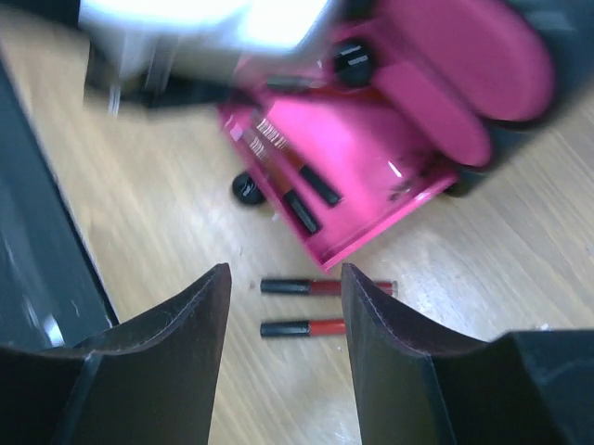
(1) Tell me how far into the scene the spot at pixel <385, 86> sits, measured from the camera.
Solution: 228 mm
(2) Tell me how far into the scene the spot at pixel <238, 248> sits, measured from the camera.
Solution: 302 mm
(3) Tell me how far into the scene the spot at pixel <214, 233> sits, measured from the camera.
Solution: 307 mm
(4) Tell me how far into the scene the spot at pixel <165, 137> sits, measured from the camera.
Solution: 329 mm
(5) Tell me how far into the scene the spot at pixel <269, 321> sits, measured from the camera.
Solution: 288 mm
